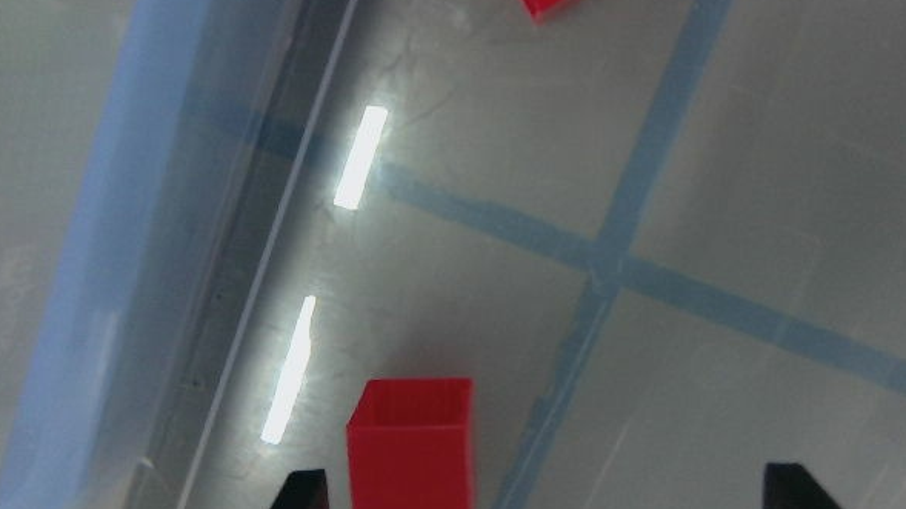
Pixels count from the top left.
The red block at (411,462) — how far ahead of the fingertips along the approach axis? Roughly 1.6 cm.
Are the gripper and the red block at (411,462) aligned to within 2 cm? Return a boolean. false
